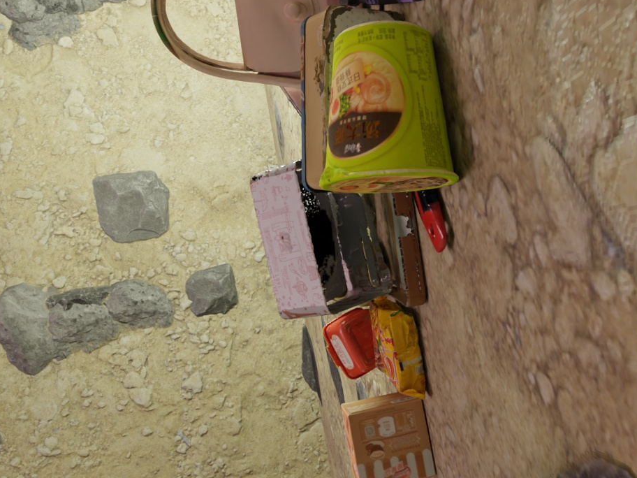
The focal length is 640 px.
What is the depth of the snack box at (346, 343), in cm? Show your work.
Endpoints: (351, 309), (351, 379)
Physical span ≈ 9.9 cm
Span in pixels = 379 - 309 = 70 px
Distance = focal length × physical span / span in pixels = 640 × 9.9 / 70 = 90.5 cm
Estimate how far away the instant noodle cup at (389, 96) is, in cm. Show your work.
Endpoints: (389, 21), (389, 192)
Physical span ≈ 13.9 cm
Span in pixels = 192 - 21 = 171 px
Distance = focal length × physical span / span in pixels = 640 × 13.9 / 171 = 52.0 cm
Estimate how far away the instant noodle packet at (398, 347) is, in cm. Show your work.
Endpoints: (390, 299), (404, 395)
Physical span ≈ 11.7 cm
Span in pixels = √((404 - 390)² + (395 - 299)²) = 97 px
Distance = focal length × physical span / span in pixels = 640 × 11.7 / 97 = 77.2 cm
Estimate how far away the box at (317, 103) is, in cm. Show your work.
Endpoints: (384, 11), (302, 186)
Physical span ≈ 18.2 cm
Span in pixels = √((384 - 302)² + (186 - 11)²) = 193 px
Distance = focal length × physical span / span in pixels = 640 × 18.2 / 193 = 60.4 cm
